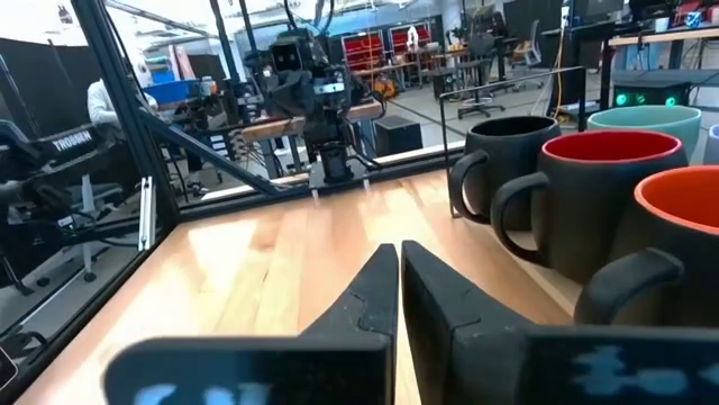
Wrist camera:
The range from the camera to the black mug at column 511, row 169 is fourteen inches.
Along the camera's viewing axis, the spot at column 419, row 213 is twenty-three inches out.
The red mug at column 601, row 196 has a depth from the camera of eleven inches.
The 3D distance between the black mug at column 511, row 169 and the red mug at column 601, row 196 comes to four inches.
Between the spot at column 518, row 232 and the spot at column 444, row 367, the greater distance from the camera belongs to the spot at column 518, row 232.
